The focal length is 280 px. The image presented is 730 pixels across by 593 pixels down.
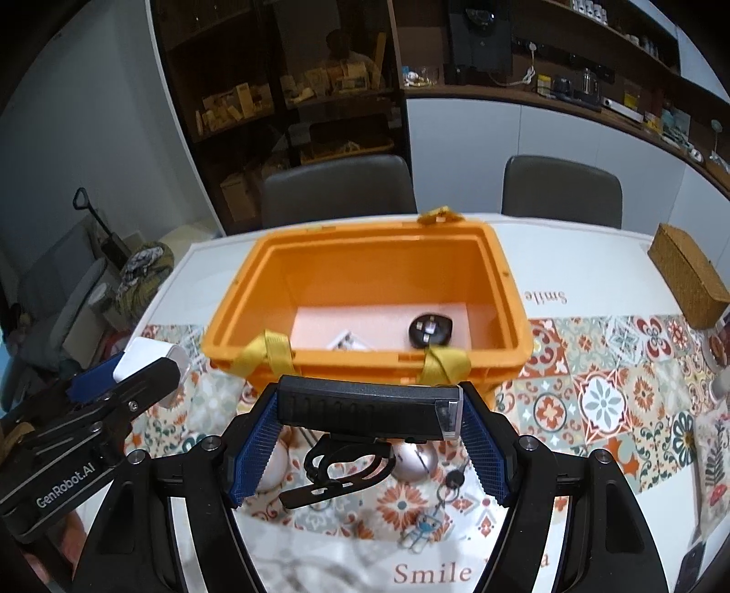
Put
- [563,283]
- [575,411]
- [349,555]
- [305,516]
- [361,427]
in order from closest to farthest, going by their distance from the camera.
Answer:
[361,427] < [349,555] < [305,516] < [575,411] < [563,283]

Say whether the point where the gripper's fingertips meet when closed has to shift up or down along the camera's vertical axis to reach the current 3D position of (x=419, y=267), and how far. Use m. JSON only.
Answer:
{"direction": "up", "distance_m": 0.096}

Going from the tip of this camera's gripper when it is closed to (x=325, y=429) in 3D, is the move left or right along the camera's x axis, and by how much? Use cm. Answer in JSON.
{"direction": "left", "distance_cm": 1.9}

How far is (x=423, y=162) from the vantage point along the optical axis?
834 millimetres

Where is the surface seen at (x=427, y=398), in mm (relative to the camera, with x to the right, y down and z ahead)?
(22, 32, 103)

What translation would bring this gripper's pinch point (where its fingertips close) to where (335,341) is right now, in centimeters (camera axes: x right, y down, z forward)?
(-4.5, -0.1, 23.5)

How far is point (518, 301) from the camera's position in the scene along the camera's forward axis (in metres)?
0.222

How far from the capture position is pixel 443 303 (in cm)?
39.8

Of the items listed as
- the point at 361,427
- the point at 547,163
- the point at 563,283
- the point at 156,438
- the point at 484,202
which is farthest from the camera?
the point at 484,202

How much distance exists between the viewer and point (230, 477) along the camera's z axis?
0.210 ft

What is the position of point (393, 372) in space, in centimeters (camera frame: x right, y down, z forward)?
(1.9, 4.6, 21.8)

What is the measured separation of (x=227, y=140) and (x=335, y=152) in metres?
0.555

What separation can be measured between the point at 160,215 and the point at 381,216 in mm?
1598

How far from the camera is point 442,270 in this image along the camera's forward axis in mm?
352

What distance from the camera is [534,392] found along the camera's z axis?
30.5cm

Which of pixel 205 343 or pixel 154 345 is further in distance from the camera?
pixel 205 343

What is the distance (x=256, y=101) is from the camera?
31.27 inches

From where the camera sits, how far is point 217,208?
41.99 inches

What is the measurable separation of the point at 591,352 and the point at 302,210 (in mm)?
673

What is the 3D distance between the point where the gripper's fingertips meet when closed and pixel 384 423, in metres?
0.027

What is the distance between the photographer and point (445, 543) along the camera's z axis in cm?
21.2

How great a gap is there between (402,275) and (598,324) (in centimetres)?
33.9

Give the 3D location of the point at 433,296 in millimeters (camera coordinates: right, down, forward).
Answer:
(91, -25, 389)

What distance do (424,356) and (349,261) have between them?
0.198m

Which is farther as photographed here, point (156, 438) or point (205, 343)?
point (156, 438)

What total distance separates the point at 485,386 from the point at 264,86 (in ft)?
3.916
